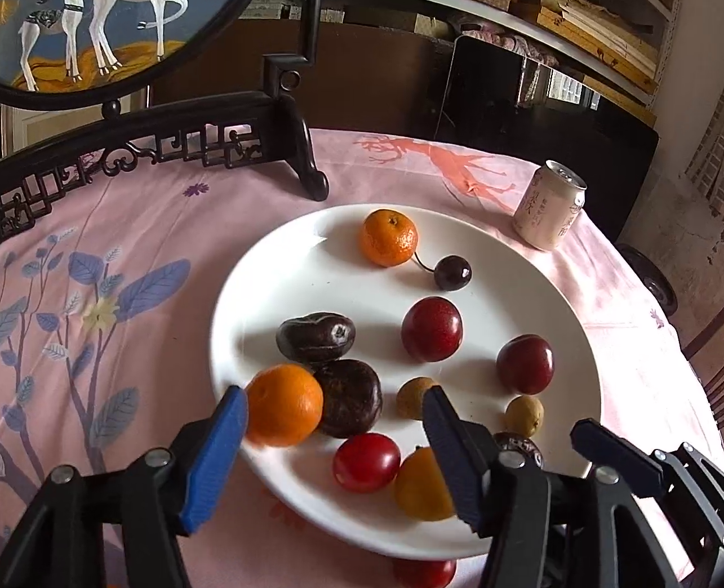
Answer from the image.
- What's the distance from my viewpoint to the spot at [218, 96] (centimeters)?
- That's 27.5 centimeters.
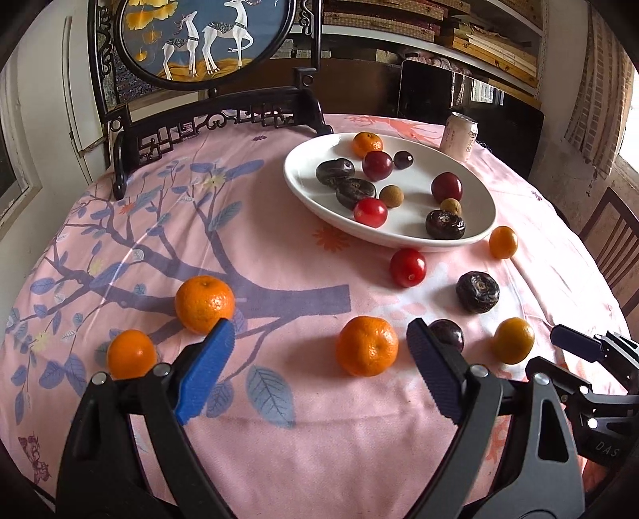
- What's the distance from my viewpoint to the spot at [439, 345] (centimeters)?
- That's 8.7 centimeters.
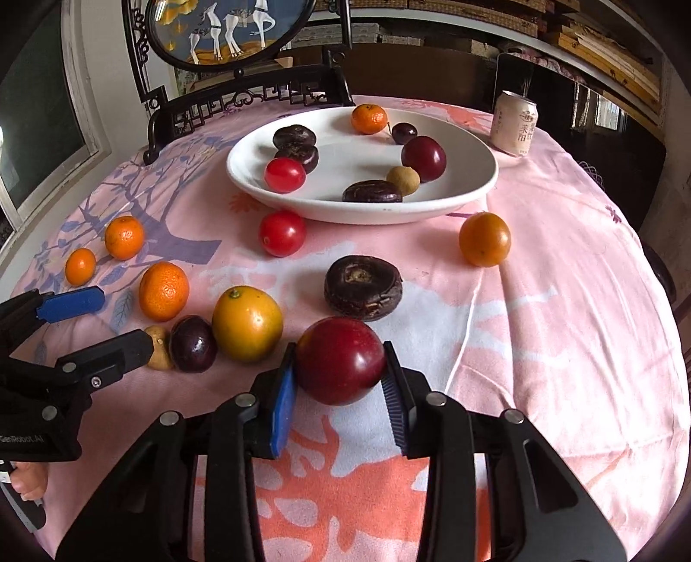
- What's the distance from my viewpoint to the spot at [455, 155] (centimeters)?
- That's 24.3 centimeters.
